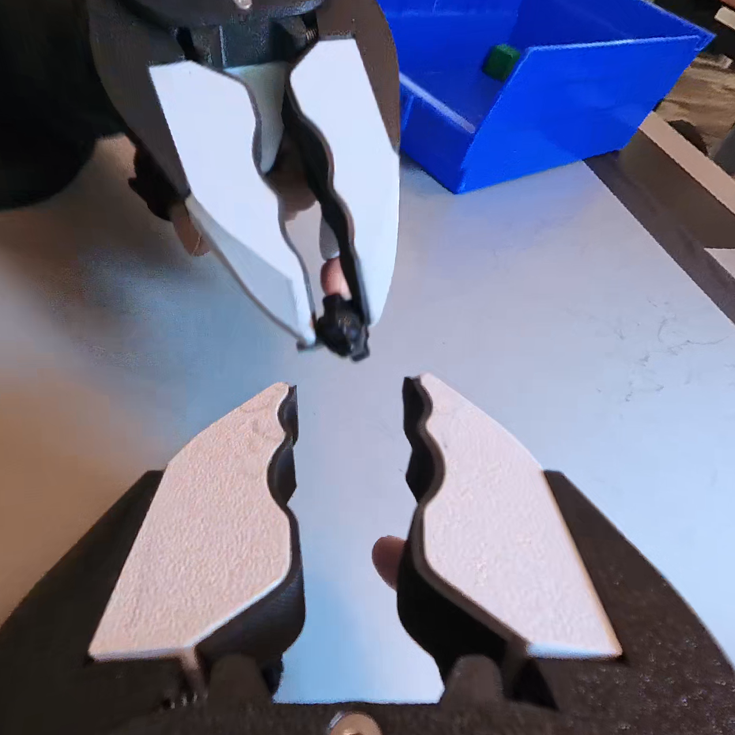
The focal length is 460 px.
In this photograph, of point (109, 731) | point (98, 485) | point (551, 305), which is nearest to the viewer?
point (109, 731)

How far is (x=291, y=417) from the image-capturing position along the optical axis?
12.2 centimetres

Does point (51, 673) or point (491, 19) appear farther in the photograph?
point (491, 19)

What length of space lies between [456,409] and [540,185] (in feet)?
1.257

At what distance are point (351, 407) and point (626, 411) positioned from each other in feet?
0.532

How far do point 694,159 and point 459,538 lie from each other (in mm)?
652

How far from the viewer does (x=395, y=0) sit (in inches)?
18.36

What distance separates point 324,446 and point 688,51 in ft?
1.582

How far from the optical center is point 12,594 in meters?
0.144

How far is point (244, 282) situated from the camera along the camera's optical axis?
14.7 cm

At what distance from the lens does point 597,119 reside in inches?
17.17

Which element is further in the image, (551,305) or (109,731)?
(551,305)

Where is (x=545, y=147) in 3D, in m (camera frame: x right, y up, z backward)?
(0.149, 0.180, -0.418)

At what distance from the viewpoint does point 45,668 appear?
55 mm

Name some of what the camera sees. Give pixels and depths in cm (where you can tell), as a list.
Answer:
- blue bin [539, 61]: 31.7 cm
- small green cube [500, 60]

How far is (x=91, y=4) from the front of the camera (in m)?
0.149

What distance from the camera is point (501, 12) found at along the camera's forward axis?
553 millimetres

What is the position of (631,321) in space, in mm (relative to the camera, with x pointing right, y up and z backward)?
(180, 29, -328)
